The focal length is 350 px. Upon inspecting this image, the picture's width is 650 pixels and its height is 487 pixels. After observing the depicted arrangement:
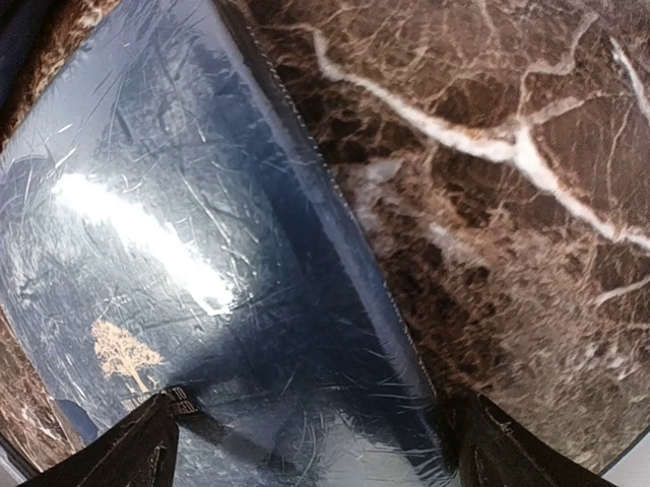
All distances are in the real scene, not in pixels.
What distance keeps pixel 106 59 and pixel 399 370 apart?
10.5 cm

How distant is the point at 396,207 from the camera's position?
3.42 inches

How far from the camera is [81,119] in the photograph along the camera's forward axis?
73 mm

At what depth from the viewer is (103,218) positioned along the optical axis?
79 millimetres

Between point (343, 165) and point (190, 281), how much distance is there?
4.7cm

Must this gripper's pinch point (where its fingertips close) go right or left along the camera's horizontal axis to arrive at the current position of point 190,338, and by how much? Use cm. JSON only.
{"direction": "left", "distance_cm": 3.2}

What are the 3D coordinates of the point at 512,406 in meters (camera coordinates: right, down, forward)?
(0.065, 0.054, 0.094)

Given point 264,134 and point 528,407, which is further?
point 528,407

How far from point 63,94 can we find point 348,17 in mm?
80

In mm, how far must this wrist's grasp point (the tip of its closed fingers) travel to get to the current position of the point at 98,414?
87

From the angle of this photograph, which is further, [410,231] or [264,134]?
[410,231]

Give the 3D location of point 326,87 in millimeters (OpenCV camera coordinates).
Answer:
(3, -40, 83)

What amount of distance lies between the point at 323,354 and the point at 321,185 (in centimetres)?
3.8

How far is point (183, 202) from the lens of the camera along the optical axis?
0.073 meters

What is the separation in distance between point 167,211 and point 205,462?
8.5 cm

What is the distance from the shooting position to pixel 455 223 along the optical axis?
0.277ft

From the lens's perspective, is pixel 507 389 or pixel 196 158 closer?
pixel 196 158

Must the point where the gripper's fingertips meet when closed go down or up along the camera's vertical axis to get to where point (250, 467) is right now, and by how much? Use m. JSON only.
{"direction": "down", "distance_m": 0.020}

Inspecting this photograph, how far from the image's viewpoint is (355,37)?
7.7cm

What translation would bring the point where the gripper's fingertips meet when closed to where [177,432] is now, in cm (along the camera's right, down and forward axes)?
(-4.7, 1.1, 0.4)

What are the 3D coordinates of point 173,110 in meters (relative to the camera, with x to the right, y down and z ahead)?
(-0.031, -0.029, 0.068)

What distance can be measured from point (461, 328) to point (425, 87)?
0.066m

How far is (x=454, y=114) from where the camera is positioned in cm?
7.8

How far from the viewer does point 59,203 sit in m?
0.082

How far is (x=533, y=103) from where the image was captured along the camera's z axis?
7.2 cm
